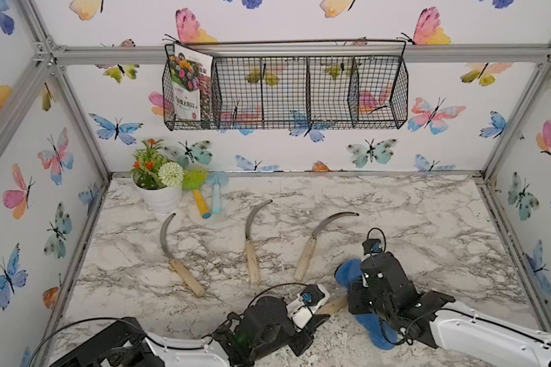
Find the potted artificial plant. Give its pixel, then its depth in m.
(157, 178), 1.025 m
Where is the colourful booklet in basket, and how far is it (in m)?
(190, 70), 0.891 m
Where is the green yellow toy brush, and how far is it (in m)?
(194, 180), 1.197 m
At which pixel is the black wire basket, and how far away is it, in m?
(365, 82), 0.986 m
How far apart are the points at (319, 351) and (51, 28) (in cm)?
95.1
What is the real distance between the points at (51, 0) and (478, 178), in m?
1.23
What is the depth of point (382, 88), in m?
1.00
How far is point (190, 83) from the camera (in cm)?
90.8
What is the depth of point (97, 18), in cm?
90.8
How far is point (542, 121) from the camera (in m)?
1.02
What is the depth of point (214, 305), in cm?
96.5
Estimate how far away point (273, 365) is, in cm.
86.8
